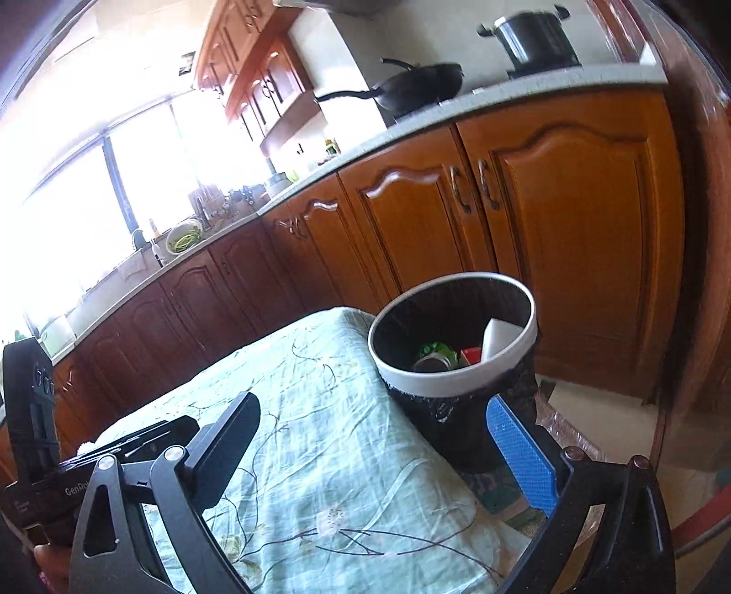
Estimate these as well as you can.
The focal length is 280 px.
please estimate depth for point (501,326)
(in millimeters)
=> 309 millimeters
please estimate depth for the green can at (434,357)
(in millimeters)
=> 335 millimeters
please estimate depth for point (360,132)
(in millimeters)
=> 1010 millimeters
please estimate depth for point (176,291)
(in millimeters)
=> 1290 millimeters
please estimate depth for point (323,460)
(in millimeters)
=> 234 millimeters
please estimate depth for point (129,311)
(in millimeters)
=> 1124 millimeters
